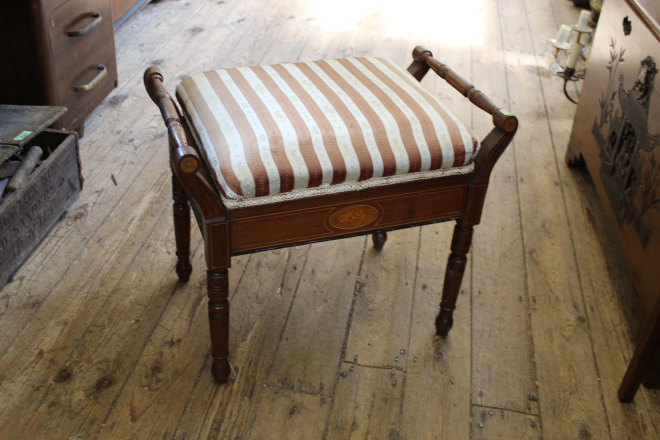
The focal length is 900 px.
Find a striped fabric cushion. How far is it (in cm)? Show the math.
Pixel: (321, 129)
Opposite edges: (192, 124), (474, 134)
Size in the image = √((474 − 192)² + (134 − 124)²) = 282 px
Actual size ≈ 44.3 cm
Depth = focal length × actual size / size in the image = 900 × 44.3 / 282 = 141.4 cm
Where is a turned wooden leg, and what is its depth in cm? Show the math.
Pixel: (218, 322)
Opposite edges: (217, 271), (221, 382)
Size in the image = √((221 − 217)² + (382 − 271)²) = 111 px
Actual size ≈ 18.2 cm
Depth = focal length × actual size / size in the image = 900 × 18.2 / 111 = 147.6 cm
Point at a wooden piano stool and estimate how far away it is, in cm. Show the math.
Pixel: (321, 162)
Opposite edges: (173, 178), (508, 144)
Size in the image = √((508 − 173)² + (178 − 144)²) = 337 px
Actual size ≈ 53.2 cm
Depth = focal length × actual size / size in the image = 900 × 53.2 / 337 = 142.1 cm
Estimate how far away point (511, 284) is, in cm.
184.7
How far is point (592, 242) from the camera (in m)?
1.992
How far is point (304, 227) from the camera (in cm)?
142.3
